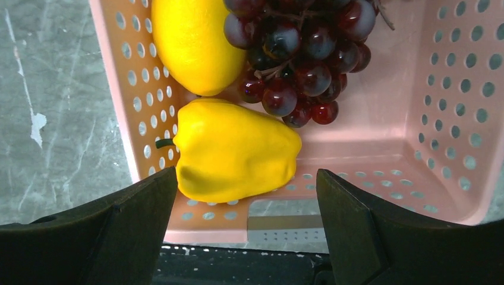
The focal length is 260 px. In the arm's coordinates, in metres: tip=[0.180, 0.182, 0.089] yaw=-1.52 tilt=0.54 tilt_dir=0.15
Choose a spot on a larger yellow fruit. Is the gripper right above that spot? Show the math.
Larger yellow fruit: pixel (204, 62)
Where the gripper would land: (249, 161)
Error right in the picture ≈ -0.027 m
Error up in the picture ≈ 0.060 m
Picture right, in the arm's axes = (cos(yaw), sin(yaw)) = (cos(-1.52), sin(-1.52)) = (0.051, -0.999)
Picture up, in the arm's axes = (-sin(yaw), cos(yaw)) = (0.999, 0.051)
Move = error right × picture right + error up × picture up = -0.027 × (0.051, -0.999) + 0.060 × (0.999, 0.051) = (0.059, 0.030) m
New position = tip + move = (0.180, 0.182) + (0.059, 0.030) = (0.239, 0.212) m
Distance to move = √(0.059² + 0.030²) = 0.066 m
Lined up (within 0.02 m)? 0.066 ≥ 0.02, so no
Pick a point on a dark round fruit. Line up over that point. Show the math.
Dark round fruit: pixel (251, 85)
Where the gripper would land: (249, 161)
Error right in the picture ≈ 0.000 m
Error up in the picture ≈ 0.047 m
Picture right, in the arm's axes = (cos(yaw), sin(yaw)) = (cos(-1.52), sin(-1.52)) = (0.051, -0.999)
Picture up, in the arm's axes = (-sin(yaw), cos(yaw)) = (0.999, 0.051)
Move = error right × picture right + error up × picture up = 0.000 × (0.051, -0.999) + 0.047 × (0.999, 0.051) = (0.047, 0.002) m
New position = tip + move = (0.180, 0.182) + (0.047, 0.002) = (0.227, 0.184) m
Distance to move = √(0.047² + 0.002²) = 0.047 m
Already lined up (within 0.02 m)? 0.047 ≥ 0.02, so no
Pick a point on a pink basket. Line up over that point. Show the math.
Pink basket: pixel (412, 142)
Where the gripper would land: (249, 161)
Error right in the picture ≈ 0.131 m
Error up in the picture ≈ -0.006 m (measured in the arm's xy plane; from this camera angle, the point appears above the landing spot)
Picture right, in the arm's axes = (cos(yaw), sin(yaw)) = (cos(-1.52), sin(-1.52)) = (0.051, -0.999)
Picture up, in the arm's axes = (-sin(yaw), cos(yaw)) = (0.999, 0.051)
Move = error right × picture right + error up × picture up = 0.131 × (0.051, -0.999) + (-0.006) × (0.999, 0.051) = (0.001, -0.131) m
New position = tip + move = (0.180, 0.182) + (0.001, -0.131) = (0.181, 0.051) m
Distance to move = √(0.001² + (-0.131)²) = 0.131 m
Already lined up (within 0.02 m)? 0.131 ≥ 0.02, so no
